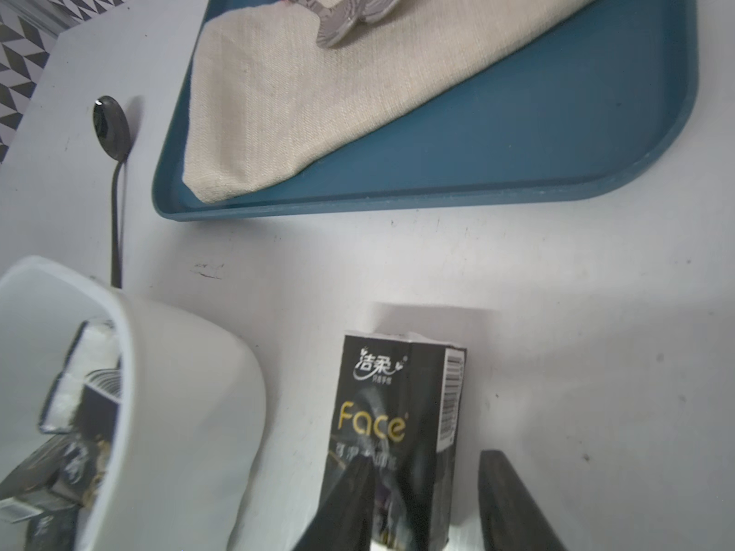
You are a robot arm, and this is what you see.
Measured from the camera, the surface at x=680, y=411 is 8 cm away.
Of the surface at x=560, y=245 and the surface at x=302, y=223, the camera is farther from the surface at x=302, y=223.
Relative to the camera, the surface at x=670, y=345 sits at a depth of 8 cm.
Of the surface at x=57, y=340 and the surface at x=585, y=89, the camera is closer to the surface at x=585, y=89.
From the lens, the surface at x=398, y=103 is about 14 cm away.
Taking depth into account, the surface at x=57, y=340 and the surface at x=680, y=411 are 29 cm apart.
